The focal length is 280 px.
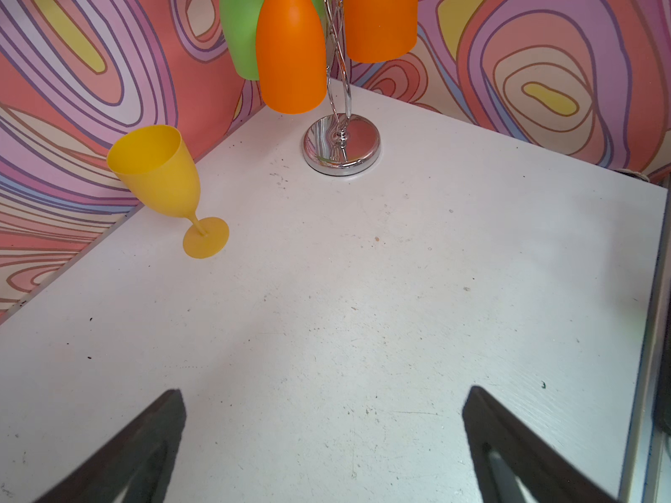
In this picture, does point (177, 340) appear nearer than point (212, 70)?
Yes

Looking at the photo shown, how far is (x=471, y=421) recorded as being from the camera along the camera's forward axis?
94mm

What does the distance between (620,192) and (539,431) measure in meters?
0.374

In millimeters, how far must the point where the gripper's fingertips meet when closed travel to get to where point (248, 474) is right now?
273

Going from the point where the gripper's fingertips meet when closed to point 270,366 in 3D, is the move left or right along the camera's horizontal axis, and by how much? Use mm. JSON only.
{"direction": "left", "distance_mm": 75}

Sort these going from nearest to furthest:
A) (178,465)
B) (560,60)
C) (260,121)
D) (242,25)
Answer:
(178,465), (242,25), (560,60), (260,121)

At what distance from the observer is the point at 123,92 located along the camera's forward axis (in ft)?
1.402

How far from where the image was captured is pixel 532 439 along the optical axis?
74 mm

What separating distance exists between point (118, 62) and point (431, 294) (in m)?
0.562

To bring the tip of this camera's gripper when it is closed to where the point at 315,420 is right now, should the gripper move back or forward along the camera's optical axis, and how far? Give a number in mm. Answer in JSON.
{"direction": "forward", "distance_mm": 221}

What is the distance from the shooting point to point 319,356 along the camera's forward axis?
1.146 feet

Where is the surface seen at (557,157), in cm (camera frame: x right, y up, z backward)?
(37.5, 14.9, -49.7)

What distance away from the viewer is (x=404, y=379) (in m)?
0.334

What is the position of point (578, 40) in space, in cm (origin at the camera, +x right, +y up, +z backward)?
(36.4, 29.8, -44.2)

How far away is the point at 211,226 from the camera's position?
455mm

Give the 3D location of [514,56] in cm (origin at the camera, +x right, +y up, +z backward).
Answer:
(30.7, 31.5, -50.0)

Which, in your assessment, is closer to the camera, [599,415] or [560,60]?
[599,415]

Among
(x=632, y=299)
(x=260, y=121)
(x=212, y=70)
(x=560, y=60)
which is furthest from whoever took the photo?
(x=260, y=121)

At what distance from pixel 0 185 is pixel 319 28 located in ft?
1.523

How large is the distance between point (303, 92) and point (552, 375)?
16.14 inches

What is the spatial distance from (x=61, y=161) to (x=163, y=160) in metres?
0.200

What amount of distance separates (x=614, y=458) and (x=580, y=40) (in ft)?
1.695

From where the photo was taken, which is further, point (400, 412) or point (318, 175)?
point (318, 175)

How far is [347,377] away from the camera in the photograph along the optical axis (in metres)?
0.337

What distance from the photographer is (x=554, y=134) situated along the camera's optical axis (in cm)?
54.8

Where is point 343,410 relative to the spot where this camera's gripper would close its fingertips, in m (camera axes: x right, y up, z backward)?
(0.015, -0.117, -0.225)

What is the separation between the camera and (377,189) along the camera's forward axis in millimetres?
482
